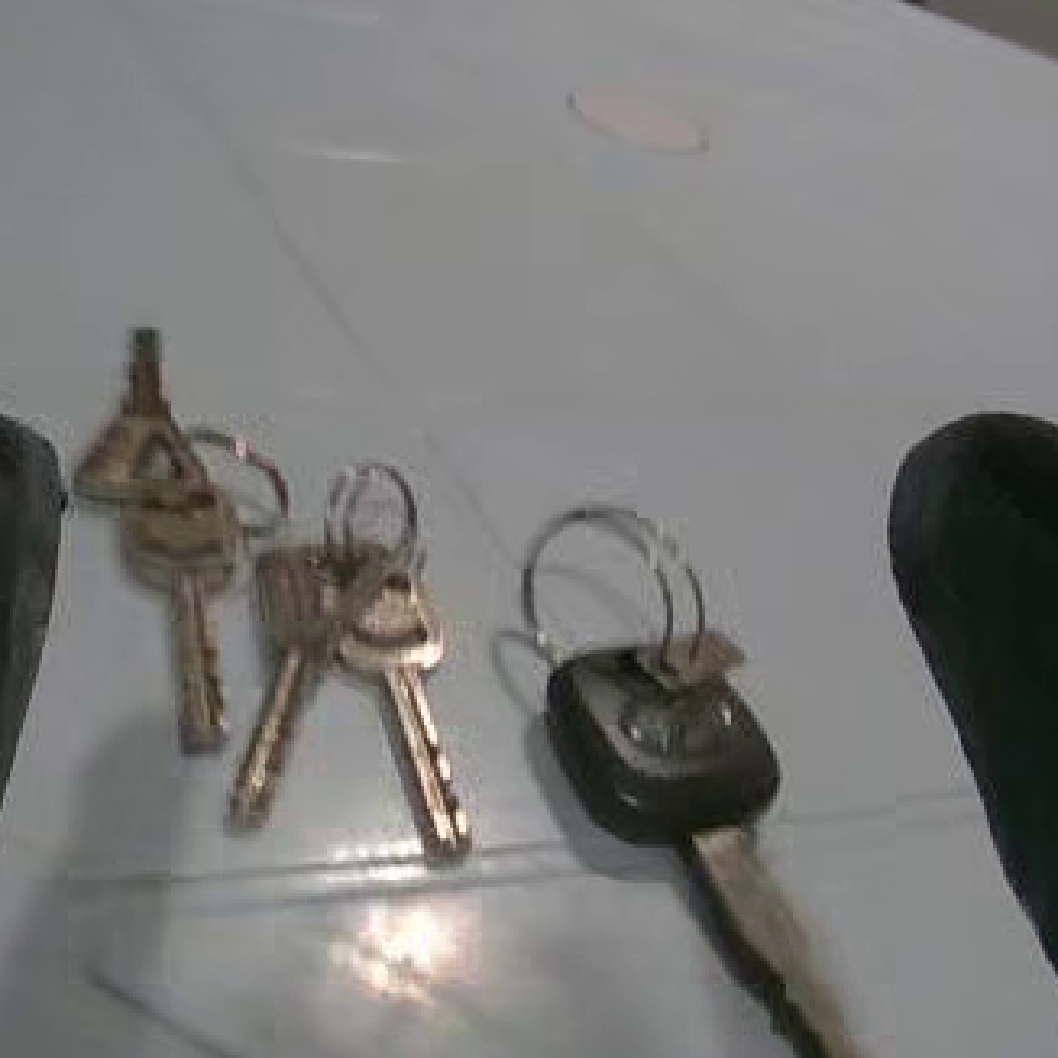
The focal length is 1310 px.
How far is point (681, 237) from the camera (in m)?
0.383
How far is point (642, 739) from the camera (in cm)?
20.0
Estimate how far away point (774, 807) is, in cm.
20.8
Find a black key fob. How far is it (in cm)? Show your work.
Position in the image: (671, 761)
Edges: (615, 652), (703, 828)
Apparent span = sqrt((703 - 615)**2 + (828 - 652)**2) = 197 px
True span ~ 3.0 cm
Distance from the camera = focal length * true span / apparent span = 1310 * 3.0 / 197 = 19.9 cm
